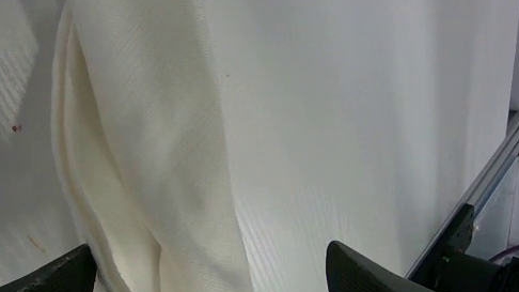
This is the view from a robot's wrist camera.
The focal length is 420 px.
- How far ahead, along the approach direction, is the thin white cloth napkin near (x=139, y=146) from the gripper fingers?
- 3 cm
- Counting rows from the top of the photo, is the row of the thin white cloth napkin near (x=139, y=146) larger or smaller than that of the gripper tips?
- Smaller
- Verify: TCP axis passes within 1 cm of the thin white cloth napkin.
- No
